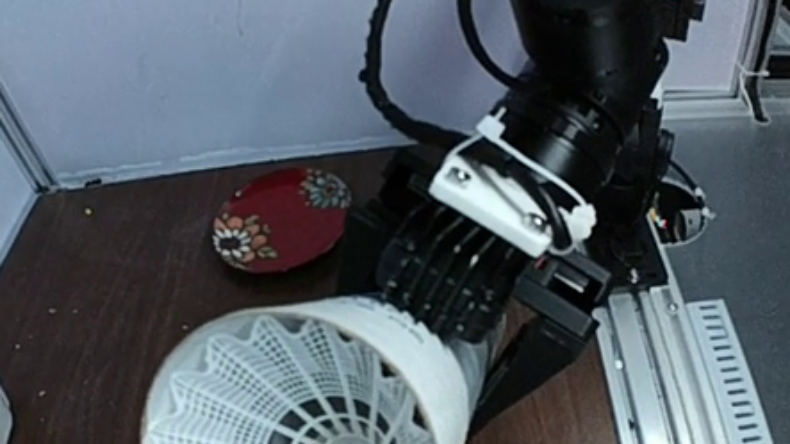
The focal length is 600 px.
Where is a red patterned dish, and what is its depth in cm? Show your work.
Position in the image: (286, 218)
Endpoints: (218, 252), (347, 187)
Apparent span = sqrt((347 - 218)^2 + (252 - 187)^2) = 144 px
Actual span ≈ 15.7 cm
Depth = focal length * actual span / apparent span = 600 * 15.7 / 144 = 65.4 cm
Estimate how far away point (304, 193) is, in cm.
66.8
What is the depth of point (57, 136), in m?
0.781
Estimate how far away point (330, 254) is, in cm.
60.9
